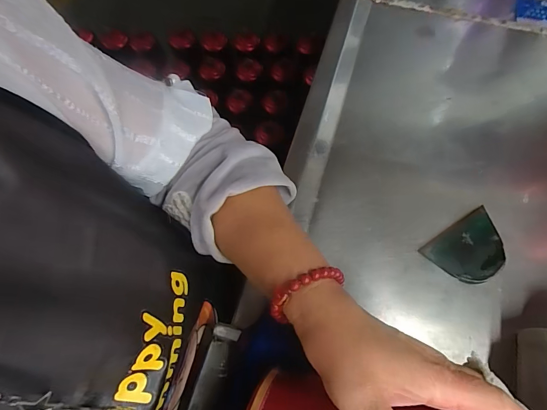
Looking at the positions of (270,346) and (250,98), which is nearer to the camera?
(270,346)

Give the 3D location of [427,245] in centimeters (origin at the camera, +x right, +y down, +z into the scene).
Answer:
(15.6, 4.1, 35.4)

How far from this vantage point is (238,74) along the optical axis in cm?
99.8

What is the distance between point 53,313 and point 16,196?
0.200ft

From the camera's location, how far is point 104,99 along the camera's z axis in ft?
0.741

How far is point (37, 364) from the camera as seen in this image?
179 millimetres

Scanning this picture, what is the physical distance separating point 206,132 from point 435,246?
24.8cm

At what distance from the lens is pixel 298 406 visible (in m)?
0.232

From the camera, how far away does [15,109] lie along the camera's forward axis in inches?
7.33

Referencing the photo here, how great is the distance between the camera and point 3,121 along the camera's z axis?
0.180 meters

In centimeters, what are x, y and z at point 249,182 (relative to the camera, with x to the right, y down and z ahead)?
(-1.8, -1.8, 28.3)

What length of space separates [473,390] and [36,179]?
0.259 meters

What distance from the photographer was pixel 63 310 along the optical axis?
0.191 metres

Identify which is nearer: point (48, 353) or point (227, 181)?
point (48, 353)

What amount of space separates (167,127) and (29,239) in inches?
5.28

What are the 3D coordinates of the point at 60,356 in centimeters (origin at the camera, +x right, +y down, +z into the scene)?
(-10.6, 7.5, 18.7)

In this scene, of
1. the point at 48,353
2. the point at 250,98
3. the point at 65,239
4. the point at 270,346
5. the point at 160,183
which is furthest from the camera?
the point at 250,98

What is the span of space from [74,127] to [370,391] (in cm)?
22.6

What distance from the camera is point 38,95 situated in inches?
7.75

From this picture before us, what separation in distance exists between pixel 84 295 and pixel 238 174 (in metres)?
0.135

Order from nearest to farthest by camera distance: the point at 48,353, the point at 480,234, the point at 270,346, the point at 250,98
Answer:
the point at 48,353 < the point at 270,346 < the point at 480,234 < the point at 250,98

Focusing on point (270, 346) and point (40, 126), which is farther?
point (270, 346)

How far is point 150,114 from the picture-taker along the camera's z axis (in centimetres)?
27.5
